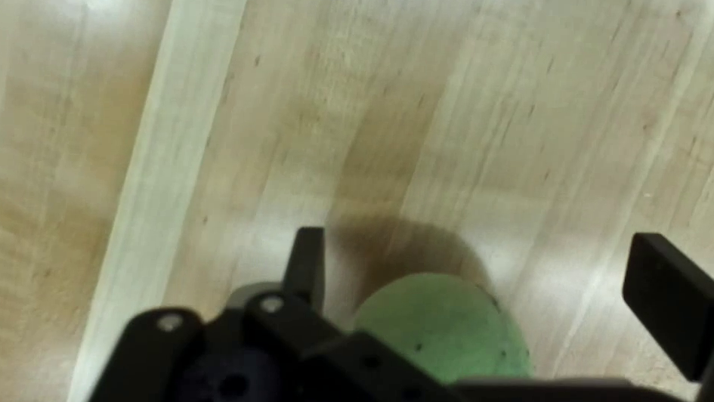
Quick one: depth of the green ball near [437, 328]? Give it in inches. Return JSON. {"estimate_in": 6.6}
Guess how far the point at [307, 341] is from the lens. Give it in inches. Return JSON. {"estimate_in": 4.1}
The point at [600, 135] is further than the point at [425, 367] by how much? Give it in inches. Return JSON. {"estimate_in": 1.8}
The point at [600, 135] and the green ball near [437, 328]: distance? Give it in inches. Return JSON. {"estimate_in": 4.0}
From the camera, how far is the point at [562, 247]? Give it in inches. Return JSON. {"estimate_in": 8.5}
Find the distance between the point at [123, 50] and the camera. Give it in inches. Return JSON. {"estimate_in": 8.3}
Has the point at [678, 132] got more than 5 inches of space between it and the camera? Return JSON. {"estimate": true}
